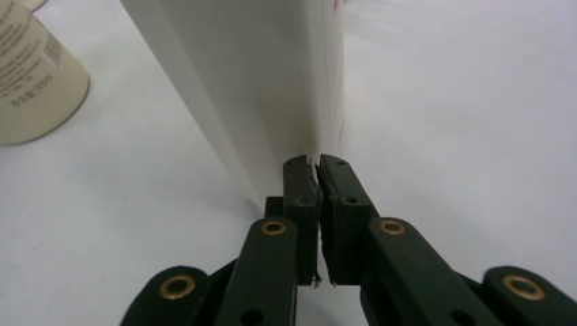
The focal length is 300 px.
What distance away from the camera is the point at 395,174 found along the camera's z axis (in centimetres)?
14.5

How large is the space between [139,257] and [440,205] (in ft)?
0.473

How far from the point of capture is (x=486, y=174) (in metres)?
0.138

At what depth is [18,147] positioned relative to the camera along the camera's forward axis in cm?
19.5

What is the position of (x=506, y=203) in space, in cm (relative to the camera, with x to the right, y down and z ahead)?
(9.7, 1.8, 13.0)

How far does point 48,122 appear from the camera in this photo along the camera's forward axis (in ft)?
0.622

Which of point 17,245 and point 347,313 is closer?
point 347,313

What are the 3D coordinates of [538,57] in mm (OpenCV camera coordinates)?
(142, -60, 166)

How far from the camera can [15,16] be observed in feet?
0.535

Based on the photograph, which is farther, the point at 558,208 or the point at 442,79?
the point at 442,79

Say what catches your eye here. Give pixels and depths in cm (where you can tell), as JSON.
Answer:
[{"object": "white bottle", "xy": [272, 82]}, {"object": "pale labelled bottle", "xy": [34, 82], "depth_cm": 17.4}]

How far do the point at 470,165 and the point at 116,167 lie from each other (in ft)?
0.628

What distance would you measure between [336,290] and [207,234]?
0.215ft

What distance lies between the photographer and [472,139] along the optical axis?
0.485 feet

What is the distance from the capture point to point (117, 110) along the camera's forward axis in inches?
7.78

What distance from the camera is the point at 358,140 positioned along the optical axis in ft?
0.518

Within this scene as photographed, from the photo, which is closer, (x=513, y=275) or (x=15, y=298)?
(x=513, y=275)

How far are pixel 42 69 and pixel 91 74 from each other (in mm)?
48
